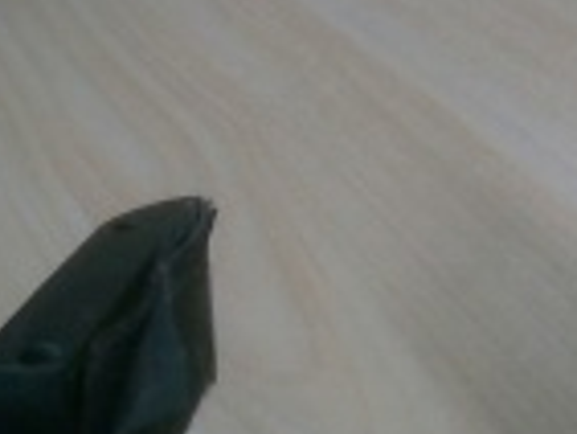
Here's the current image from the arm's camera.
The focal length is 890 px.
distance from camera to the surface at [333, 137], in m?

0.168 m

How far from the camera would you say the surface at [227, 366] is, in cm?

16.1 cm

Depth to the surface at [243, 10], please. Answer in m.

0.195 m

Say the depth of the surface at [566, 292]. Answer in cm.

13.2 cm

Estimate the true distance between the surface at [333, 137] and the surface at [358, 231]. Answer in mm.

21 mm

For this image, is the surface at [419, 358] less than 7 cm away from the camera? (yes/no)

no

